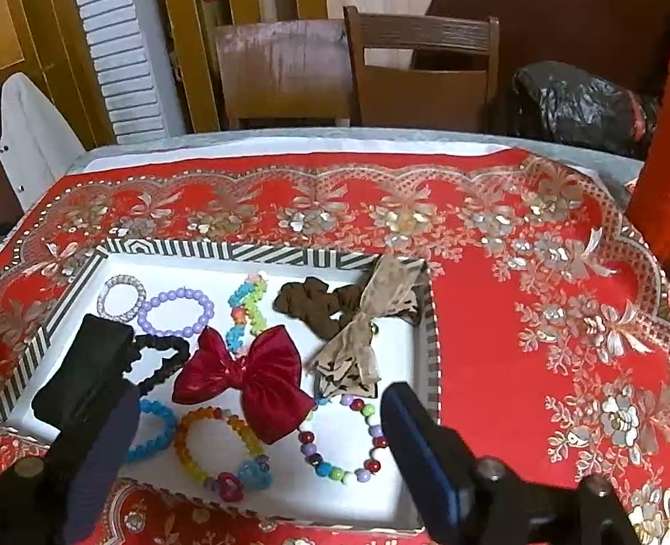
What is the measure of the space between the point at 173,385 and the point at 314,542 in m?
0.158

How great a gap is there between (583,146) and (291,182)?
2.146 ft

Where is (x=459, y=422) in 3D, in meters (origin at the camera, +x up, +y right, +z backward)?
(-0.110, 0.097, -0.278)

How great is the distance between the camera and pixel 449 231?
441 mm

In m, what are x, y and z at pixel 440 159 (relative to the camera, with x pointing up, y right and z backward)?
(0.164, 0.160, -0.565)

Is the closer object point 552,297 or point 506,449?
point 506,449

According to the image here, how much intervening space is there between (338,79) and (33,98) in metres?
0.771

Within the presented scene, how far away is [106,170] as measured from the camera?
22.16 inches

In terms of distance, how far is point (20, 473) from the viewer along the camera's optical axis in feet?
0.180

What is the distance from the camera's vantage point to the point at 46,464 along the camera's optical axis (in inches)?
2.32

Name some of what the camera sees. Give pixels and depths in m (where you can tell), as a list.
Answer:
- black scrunchie (159, 360): 0.308 m
- black pouch (84, 376): 0.264 m
- red bow (251, 379): 0.277 m
- clear bead bracelet (121, 296)
- tan bow (358, 343): 0.294 m
- white tray (399, 515): 0.224 m

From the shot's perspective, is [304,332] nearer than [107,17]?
Yes

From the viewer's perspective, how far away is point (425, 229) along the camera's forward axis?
444mm

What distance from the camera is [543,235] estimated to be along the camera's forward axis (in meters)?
0.441

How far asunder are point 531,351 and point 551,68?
28.45 inches

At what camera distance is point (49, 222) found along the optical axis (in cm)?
46.2

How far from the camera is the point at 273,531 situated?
0.716ft

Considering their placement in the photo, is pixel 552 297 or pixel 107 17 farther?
pixel 107 17
